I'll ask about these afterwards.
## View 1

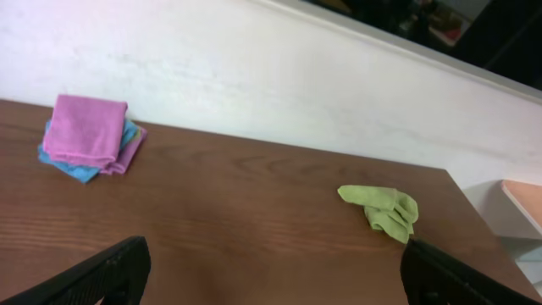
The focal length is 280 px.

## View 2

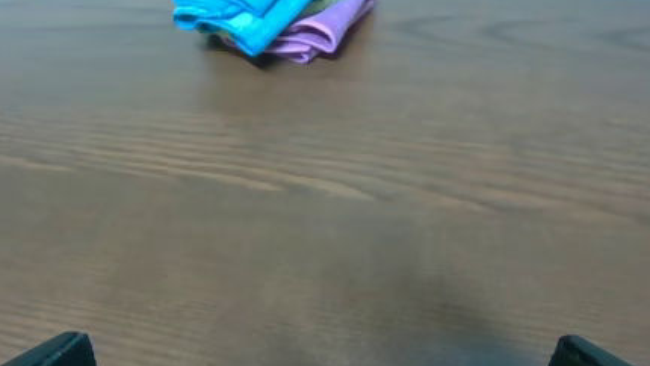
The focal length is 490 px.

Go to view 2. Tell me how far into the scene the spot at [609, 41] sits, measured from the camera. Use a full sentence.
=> In camera coordinates, the spot at [609, 41] has a depth of 46.9 centimeters.
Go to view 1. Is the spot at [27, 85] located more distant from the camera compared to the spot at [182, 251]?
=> yes
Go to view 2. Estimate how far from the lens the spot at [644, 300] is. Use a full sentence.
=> From where the picture was taken, the spot at [644, 300] is about 26.3 centimeters away.
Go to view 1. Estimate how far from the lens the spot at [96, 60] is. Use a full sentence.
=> The spot at [96, 60] lies at roughly 61.6 centimeters from the camera.
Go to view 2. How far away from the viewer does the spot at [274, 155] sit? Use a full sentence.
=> The spot at [274, 155] appears at a camera distance of 36.5 centimeters.
